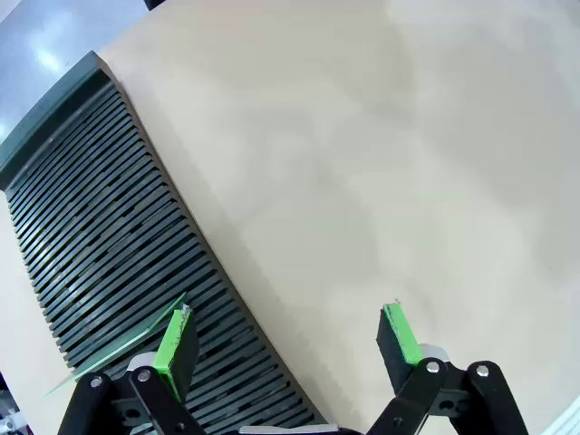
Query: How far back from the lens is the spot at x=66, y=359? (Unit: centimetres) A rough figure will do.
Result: 23 centimetres.
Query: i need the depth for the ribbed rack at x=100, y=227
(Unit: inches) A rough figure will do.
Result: 9 inches.
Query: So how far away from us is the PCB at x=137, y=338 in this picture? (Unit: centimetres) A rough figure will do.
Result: 22 centimetres.
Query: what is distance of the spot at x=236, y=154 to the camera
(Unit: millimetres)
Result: 256 millimetres.
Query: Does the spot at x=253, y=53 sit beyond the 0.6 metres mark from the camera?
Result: No.
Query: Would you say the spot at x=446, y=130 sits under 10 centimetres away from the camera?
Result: No.
